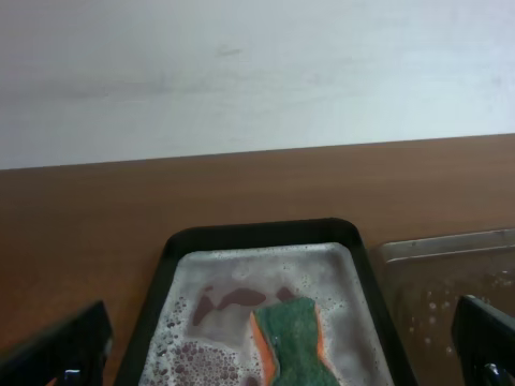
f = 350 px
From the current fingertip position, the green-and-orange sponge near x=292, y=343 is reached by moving 0.6 cm right, 13.2 cm down and 10.5 cm forward.
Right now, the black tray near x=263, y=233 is 27.0 cm from the gripper tips.
